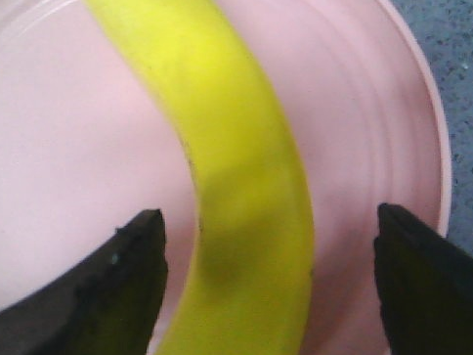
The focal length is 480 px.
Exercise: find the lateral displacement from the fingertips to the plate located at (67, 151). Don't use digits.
Left by seven centimetres

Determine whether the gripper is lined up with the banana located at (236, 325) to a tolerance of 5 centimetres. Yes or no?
Yes

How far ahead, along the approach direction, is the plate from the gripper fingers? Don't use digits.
Seven centimetres

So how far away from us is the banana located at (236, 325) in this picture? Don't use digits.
Thirteen centimetres

